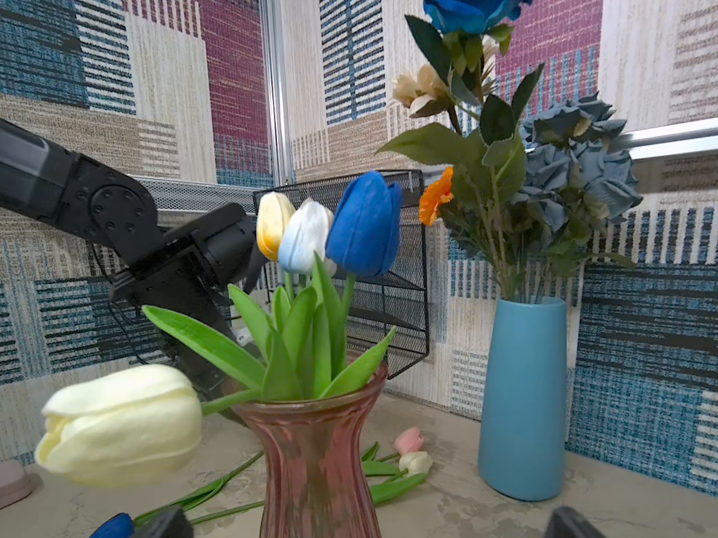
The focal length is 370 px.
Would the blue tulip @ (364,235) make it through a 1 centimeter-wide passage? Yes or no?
No.
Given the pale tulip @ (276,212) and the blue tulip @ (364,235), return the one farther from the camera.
The pale tulip.
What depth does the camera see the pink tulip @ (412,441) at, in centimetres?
50.7 centimeters.
